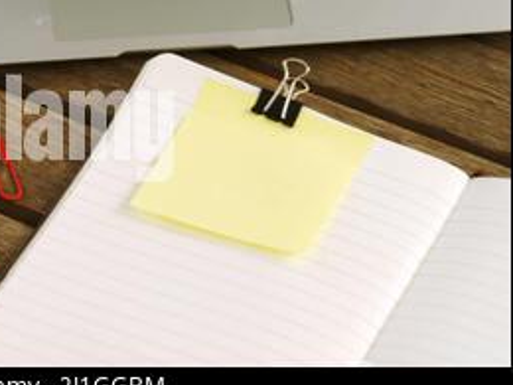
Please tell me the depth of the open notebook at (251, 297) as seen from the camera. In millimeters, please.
604
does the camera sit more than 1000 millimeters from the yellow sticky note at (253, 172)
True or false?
False
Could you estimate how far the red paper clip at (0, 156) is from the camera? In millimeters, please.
656
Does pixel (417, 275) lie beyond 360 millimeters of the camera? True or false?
True
